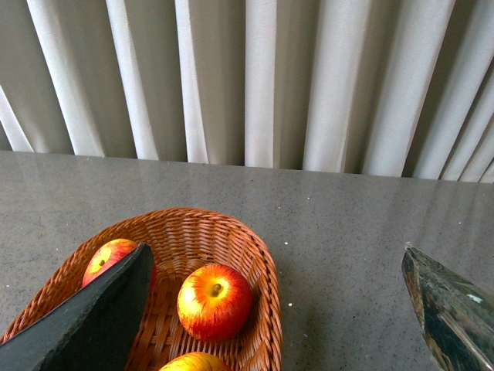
How much more must the gripper move forward for its fingers to be level with the apple basket located at (187, 239)? Round it. Reply in plain English.
Around 25 cm to go.

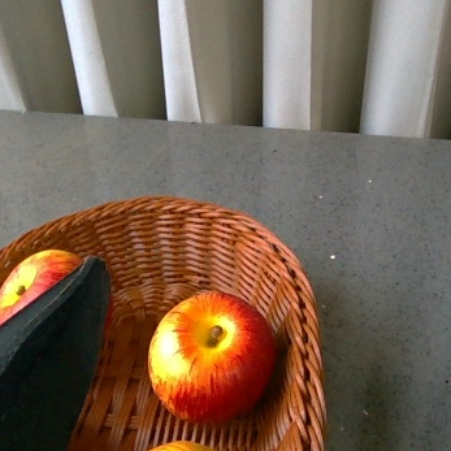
How much more must the gripper move forward for its fingers to be level with the apple basket located at (168, 250)? Round it. Reply in plain English.
Around 25 cm to go.

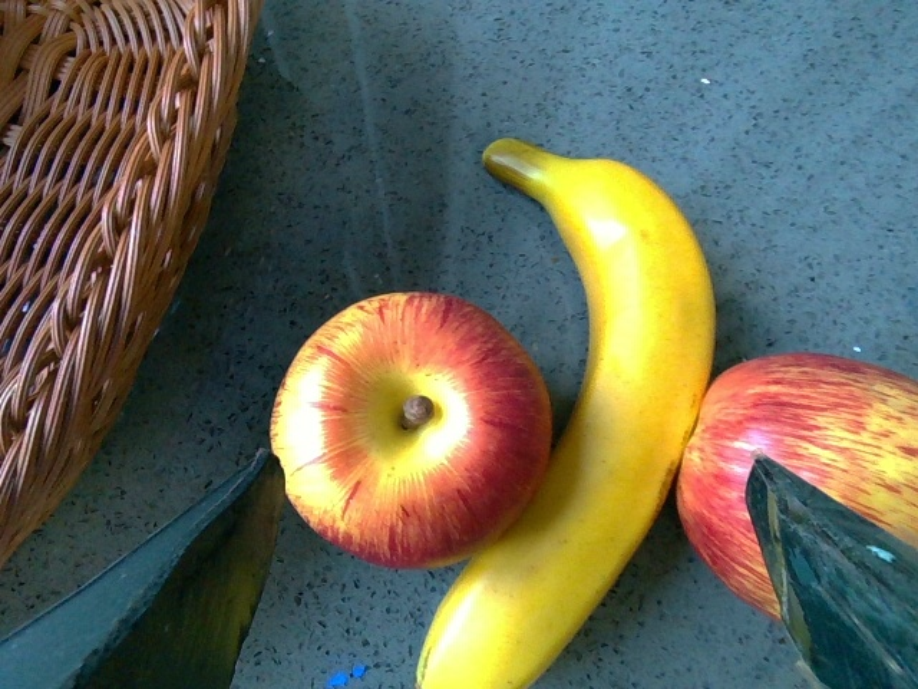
How much more must the gripper move forward for its fingers to be level with the apple basket located at (119, 89)? Round it. Reply in plain English.
Around 15 cm to go.

